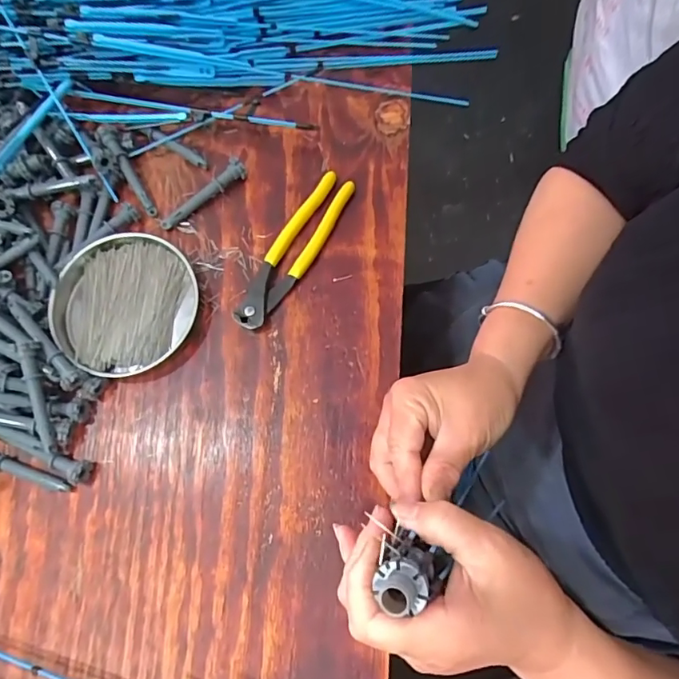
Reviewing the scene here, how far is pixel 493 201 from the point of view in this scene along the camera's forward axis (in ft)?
4.22

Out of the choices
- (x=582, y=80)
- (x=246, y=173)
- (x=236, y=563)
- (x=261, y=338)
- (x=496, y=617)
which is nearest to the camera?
(x=496, y=617)

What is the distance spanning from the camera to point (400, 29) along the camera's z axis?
0.54 meters

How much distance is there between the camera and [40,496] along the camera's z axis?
0.41 m

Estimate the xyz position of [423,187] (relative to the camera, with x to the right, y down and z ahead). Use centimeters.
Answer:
(21.3, -39.2, 134.1)

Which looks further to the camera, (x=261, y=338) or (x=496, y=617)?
(x=261, y=338)

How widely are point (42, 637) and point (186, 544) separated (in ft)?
0.44

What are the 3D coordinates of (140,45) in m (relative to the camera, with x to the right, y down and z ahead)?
(-0.187, -0.272, 0.466)

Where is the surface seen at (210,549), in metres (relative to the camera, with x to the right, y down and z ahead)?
(-0.105, 0.170, 0.389)

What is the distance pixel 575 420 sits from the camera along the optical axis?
0.33m

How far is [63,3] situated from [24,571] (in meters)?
0.50

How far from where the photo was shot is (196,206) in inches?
18.69

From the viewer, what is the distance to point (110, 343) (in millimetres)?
422

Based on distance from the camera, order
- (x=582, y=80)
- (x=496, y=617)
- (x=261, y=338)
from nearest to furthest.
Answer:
(x=496, y=617)
(x=261, y=338)
(x=582, y=80)

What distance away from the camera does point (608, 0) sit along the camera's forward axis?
3.130ft

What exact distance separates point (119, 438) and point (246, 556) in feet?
0.49

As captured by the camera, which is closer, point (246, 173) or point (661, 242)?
point (661, 242)

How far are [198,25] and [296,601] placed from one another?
52.0 centimetres

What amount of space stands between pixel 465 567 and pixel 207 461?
0.24 metres

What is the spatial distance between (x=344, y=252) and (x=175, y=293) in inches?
6.22

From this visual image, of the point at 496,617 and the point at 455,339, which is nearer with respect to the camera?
the point at 496,617

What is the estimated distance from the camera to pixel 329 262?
457 mm

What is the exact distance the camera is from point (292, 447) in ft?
1.36
